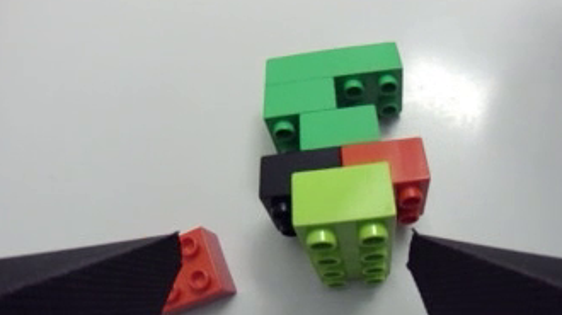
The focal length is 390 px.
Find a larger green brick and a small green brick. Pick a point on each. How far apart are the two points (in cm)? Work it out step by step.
Larger green brick: at (341, 196), depth ≈ 11.7 cm
Small green brick: at (346, 126), depth ≈ 15.2 cm
Difference in the image plane ≈ 2.4 cm
Depth difference = 15.2 − 11.7 = 3.5 cm
Straight-line distance = √(difference in the image plane² + depth difference²) = √(2.4² + 3.5²) = 4.2 cm
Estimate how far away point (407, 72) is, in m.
0.20
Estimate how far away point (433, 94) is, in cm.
19.5
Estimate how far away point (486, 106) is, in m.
0.19
